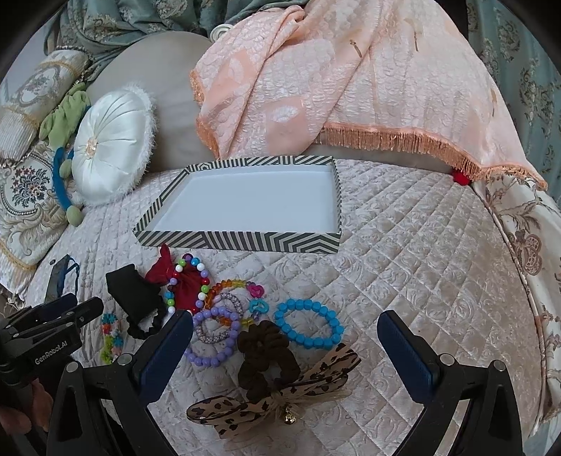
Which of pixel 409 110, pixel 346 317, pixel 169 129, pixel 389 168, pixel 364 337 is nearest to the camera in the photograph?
pixel 364 337

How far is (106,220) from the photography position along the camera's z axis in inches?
17.25

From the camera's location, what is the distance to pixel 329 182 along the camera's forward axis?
40.9 centimetres

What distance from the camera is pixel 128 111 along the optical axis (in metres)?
0.44

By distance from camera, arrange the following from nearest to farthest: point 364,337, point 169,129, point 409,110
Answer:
point 364,337, point 409,110, point 169,129

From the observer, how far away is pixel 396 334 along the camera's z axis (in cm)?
8.0

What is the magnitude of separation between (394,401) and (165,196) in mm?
486

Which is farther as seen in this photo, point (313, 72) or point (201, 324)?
point (313, 72)

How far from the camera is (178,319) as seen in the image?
9.0 cm

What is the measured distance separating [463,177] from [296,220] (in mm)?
482

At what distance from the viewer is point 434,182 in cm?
40.1

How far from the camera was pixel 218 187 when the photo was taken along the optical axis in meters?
0.44

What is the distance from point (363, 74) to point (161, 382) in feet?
1.78

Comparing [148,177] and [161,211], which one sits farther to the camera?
[148,177]

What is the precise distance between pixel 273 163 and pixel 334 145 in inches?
5.84

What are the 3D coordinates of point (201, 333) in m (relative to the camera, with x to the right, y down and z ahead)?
(-0.085, 0.110, 0.202)

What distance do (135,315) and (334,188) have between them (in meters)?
0.36

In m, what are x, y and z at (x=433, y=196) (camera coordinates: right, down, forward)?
(0.304, -0.071, 0.358)

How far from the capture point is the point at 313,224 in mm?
319

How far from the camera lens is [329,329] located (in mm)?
201

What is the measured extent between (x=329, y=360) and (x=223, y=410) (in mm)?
93

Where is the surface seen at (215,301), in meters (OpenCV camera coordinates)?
(-0.075, 0.083, 0.233)

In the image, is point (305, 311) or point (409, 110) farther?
point (409, 110)
